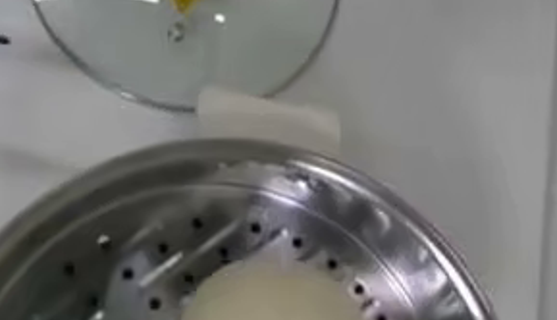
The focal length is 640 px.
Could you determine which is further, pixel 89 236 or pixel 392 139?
pixel 392 139

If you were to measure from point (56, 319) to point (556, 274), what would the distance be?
449mm

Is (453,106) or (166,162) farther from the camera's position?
(453,106)

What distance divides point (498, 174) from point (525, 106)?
79 millimetres

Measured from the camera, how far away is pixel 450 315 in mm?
341

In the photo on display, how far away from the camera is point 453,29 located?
2.150 feet

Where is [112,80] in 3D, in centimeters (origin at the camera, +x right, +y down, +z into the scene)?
(-14.3, -6.7, 55.3)

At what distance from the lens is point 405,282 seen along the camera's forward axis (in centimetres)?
37.2

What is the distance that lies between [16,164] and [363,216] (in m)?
0.30

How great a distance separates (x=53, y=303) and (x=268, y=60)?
0.33 meters

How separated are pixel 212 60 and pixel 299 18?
96 mm

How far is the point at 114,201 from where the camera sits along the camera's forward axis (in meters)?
0.35

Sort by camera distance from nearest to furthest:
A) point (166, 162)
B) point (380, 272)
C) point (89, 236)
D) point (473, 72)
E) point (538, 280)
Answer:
point (166, 162), point (89, 236), point (380, 272), point (538, 280), point (473, 72)

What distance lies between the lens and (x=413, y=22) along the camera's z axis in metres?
0.65

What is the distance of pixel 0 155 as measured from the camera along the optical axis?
0.51 metres

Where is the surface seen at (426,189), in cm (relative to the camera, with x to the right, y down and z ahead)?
(13.5, 2.9, 59.4)

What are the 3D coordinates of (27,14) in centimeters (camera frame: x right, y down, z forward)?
(-21.6, -12.4, 55.6)

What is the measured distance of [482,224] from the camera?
0.59 meters

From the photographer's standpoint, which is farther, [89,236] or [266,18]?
[266,18]

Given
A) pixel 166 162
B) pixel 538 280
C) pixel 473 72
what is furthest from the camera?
pixel 473 72

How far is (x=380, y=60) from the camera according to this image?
625mm

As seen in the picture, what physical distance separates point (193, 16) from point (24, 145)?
0.19 meters

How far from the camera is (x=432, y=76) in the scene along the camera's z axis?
633 millimetres
